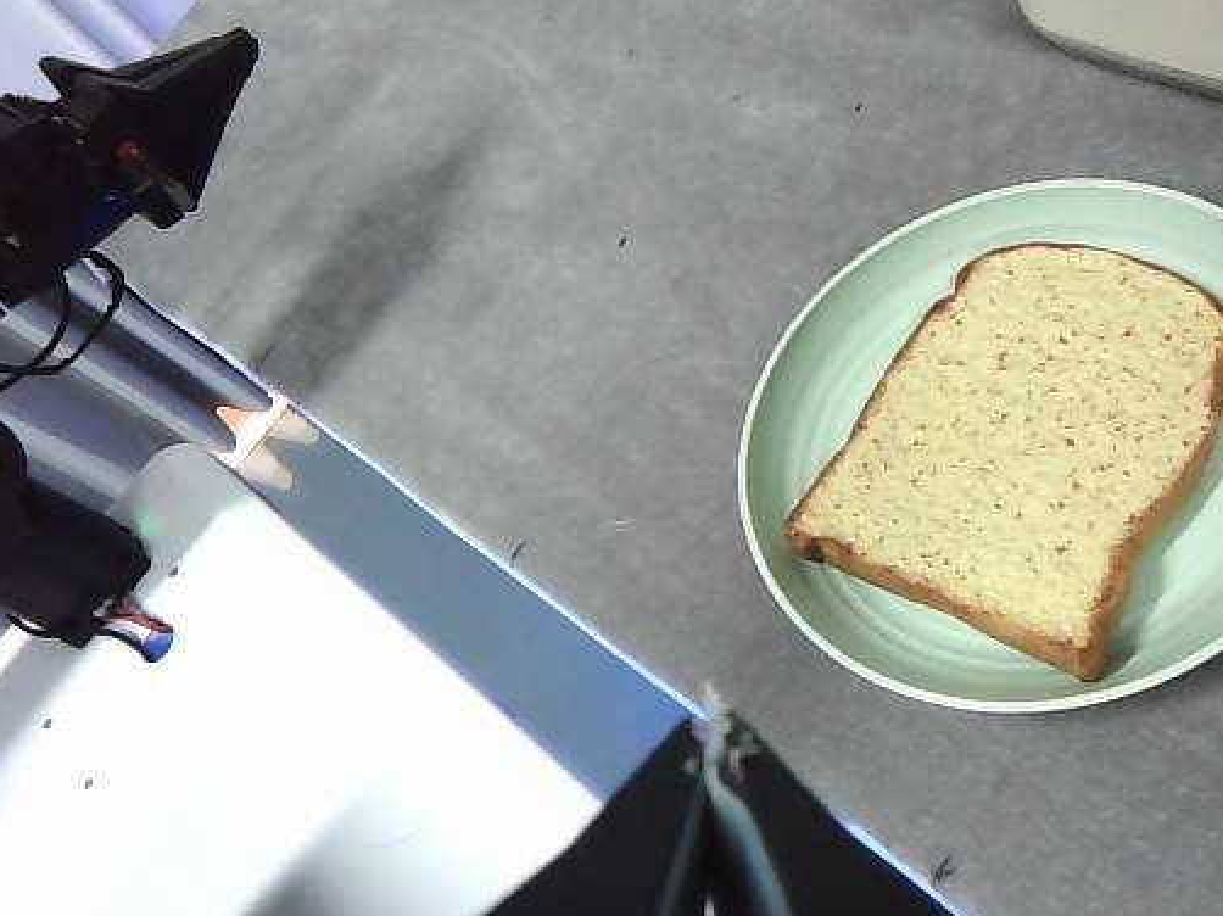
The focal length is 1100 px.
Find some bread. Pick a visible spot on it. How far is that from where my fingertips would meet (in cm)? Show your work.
Where the fingertips would meet: pixel (712, 744), depth: about 13.4 cm
Bread: pixel (1026, 439), depth: about 36.5 cm
Forward = object depth - fingertip depth = 36.5 - 13.4 = 23.1 cm
Right of the fingertips: about 10.4 cm
Down from the fingertips: about -5.7 cm
Straight-line distance = sqrt(forward^2 + right^2 + down^2) = sqrt(23.1^2 + 10.4^2 + (-5.7)^2) = 26.0 cm
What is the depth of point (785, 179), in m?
0.487
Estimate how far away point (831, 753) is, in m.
0.373
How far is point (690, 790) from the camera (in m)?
0.108
